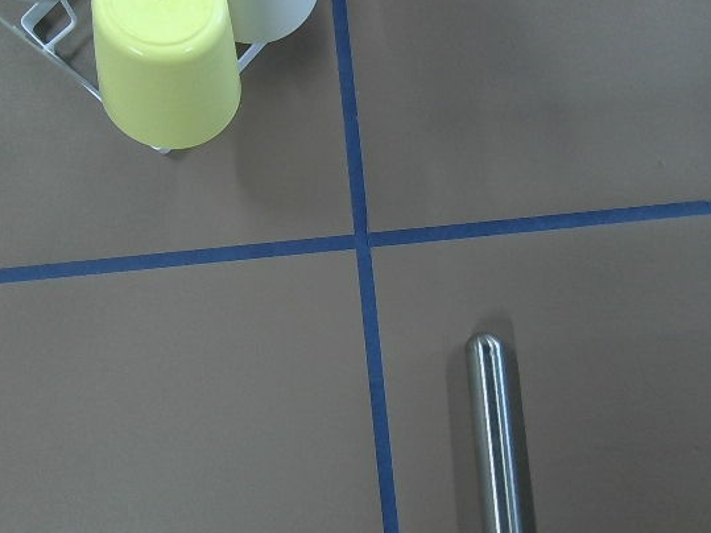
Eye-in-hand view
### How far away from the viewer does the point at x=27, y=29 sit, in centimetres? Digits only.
40.4

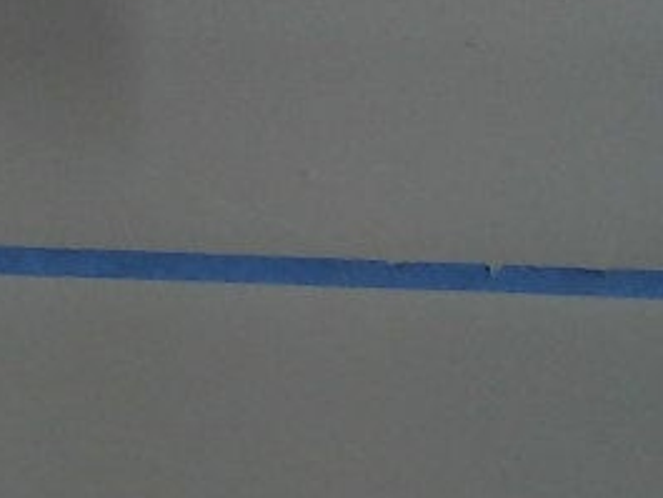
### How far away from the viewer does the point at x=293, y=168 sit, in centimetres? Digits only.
38.3

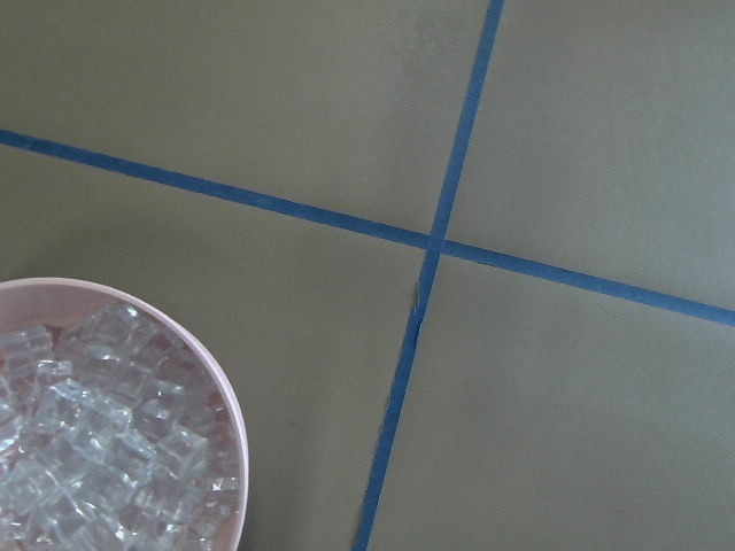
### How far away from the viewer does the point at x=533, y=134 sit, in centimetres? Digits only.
36.8

